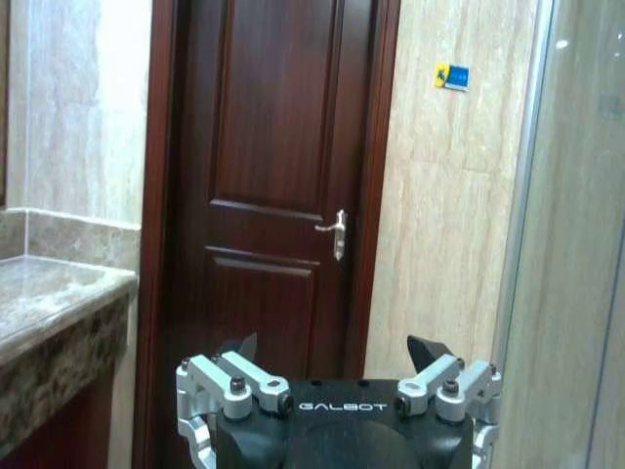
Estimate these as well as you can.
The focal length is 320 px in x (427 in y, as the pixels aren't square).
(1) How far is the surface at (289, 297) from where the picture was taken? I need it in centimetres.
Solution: Somewhere near 120.6 cm.
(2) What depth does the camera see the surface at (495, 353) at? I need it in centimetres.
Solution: It's about 114.9 cm away.
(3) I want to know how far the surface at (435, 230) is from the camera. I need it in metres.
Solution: It's roughly 1.143 m from the lens.
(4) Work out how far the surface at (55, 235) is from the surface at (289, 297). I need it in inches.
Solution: Roughly 31.4 in in a straight line.
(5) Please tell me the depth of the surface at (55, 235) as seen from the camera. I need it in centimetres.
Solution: The camera is 103.5 cm from the surface at (55, 235).
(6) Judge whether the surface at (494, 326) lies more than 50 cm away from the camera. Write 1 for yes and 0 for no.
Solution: 1
